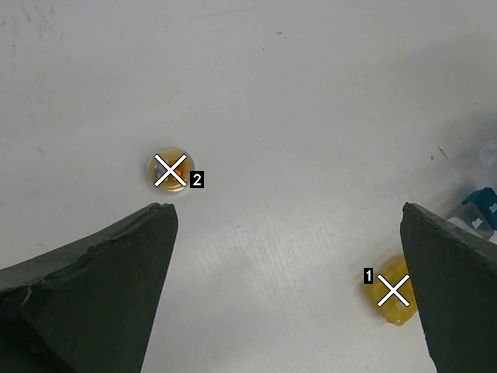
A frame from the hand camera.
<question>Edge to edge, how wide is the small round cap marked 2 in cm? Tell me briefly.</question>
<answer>Looks like 3.8 centimeters.</answer>
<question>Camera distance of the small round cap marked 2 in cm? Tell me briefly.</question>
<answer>Around 32.3 centimeters.</answer>
